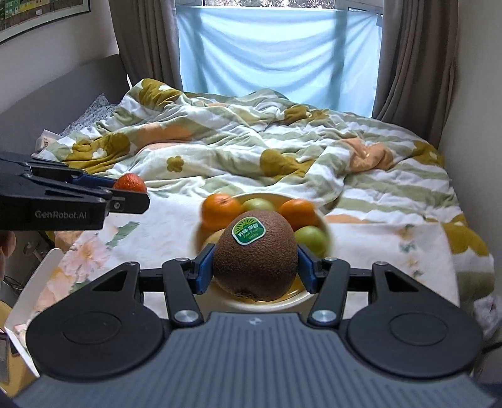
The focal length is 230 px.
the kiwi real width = 4.3 centimetres
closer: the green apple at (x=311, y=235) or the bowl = the bowl
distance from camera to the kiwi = 10.7 centimetres
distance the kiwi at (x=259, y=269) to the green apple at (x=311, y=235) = 19.3 centimetres
